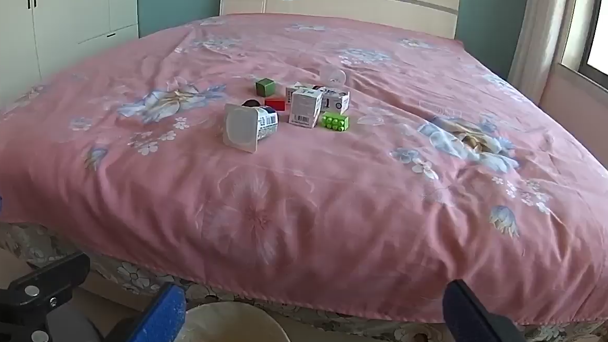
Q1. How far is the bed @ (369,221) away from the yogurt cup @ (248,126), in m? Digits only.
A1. 0.211

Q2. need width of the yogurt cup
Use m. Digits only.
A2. 0.079

